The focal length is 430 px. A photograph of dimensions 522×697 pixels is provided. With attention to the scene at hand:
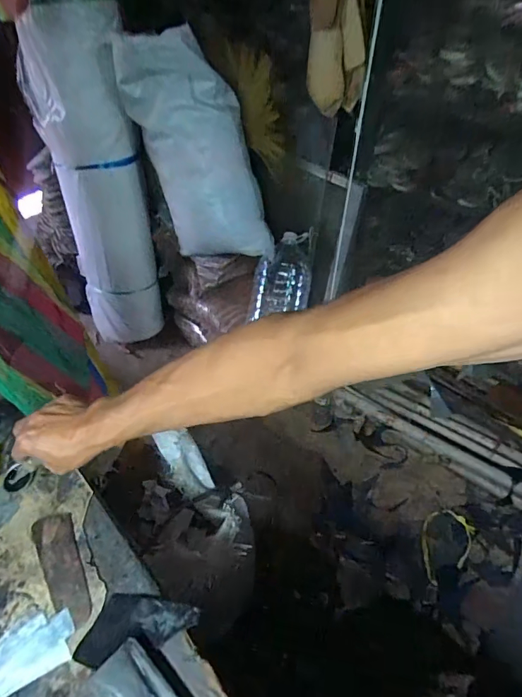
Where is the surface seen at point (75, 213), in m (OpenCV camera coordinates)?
(-0.678, -0.492, 1.576)

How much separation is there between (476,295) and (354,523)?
124.6 cm

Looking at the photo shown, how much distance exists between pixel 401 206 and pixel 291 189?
0.410 m

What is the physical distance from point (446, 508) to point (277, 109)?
1.385m

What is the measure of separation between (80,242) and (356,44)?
1.162 m

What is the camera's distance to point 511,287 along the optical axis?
0.216 m

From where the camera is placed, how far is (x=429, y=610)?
114.3cm

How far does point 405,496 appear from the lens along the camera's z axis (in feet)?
4.506

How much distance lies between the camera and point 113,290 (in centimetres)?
169.4

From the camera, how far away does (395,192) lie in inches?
50.00

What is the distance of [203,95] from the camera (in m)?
1.313

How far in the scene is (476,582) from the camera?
3.899 ft

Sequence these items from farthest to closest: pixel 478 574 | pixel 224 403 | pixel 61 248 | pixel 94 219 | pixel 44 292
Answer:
pixel 61 248 > pixel 94 219 > pixel 478 574 > pixel 44 292 > pixel 224 403

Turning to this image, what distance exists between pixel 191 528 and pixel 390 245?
104.3 centimetres

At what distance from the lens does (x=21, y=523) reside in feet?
1.737

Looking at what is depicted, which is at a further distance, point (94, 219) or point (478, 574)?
point (94, 219)

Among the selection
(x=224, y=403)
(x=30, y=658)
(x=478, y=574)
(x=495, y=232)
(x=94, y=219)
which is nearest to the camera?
(x=495, y=232)

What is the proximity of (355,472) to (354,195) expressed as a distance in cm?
87.4

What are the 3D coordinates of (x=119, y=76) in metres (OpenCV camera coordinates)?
(-0.406, -0.778, 1.243)

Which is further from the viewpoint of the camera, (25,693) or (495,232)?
(25,693)

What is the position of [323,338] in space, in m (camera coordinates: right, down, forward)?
(0.044, -0.007, 0.307)

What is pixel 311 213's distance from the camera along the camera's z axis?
5.072 feet
